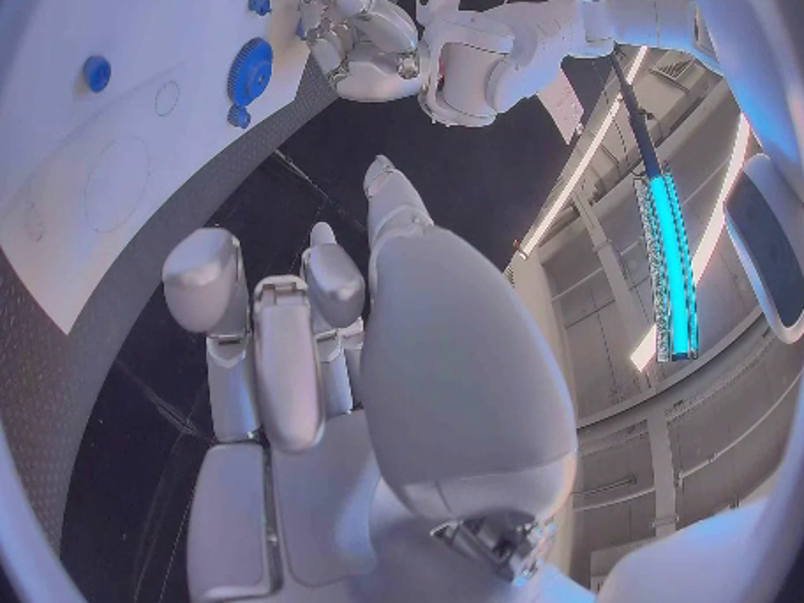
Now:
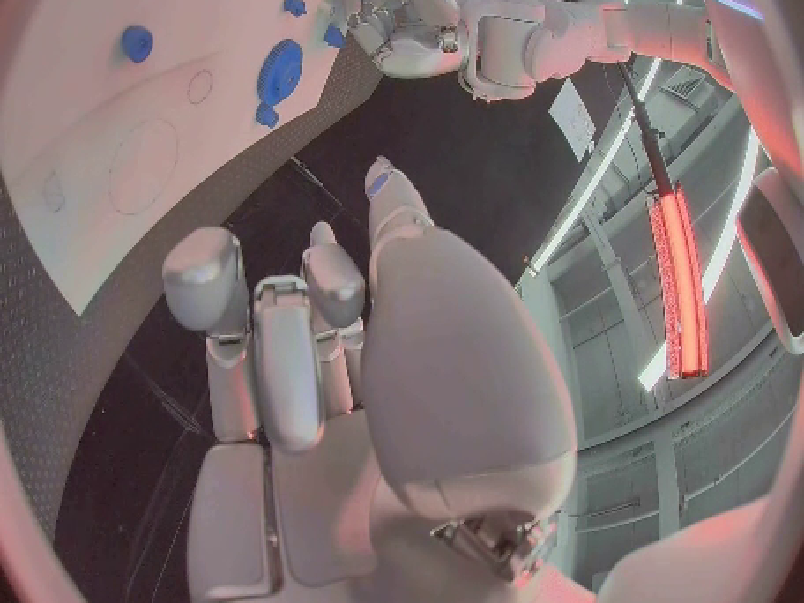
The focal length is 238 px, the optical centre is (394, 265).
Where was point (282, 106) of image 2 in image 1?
[254, 106]
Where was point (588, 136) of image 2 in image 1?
[575, 119]
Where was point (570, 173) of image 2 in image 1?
[558, 155]
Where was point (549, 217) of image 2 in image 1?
[537, 200]
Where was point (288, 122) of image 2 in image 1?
[263, 120]
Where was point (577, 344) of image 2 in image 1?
[569, 324]
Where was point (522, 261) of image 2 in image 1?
[512, 245]
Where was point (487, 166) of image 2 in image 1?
[473, 151]
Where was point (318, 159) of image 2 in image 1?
[301, 151]
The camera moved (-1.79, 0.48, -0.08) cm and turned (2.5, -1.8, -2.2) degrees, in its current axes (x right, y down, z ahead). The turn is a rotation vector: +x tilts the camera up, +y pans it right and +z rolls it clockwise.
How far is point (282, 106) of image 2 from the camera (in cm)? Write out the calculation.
Same point in image 1: (254, 106)
Lens distortion: too large to triangulate
Depth by eye ~ 26.8 cm
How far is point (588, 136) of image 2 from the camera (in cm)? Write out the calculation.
Same point in image 1: (575, 119)
Lens distortion: too large to triangulate
Depth by eye ~ 96.5 cm
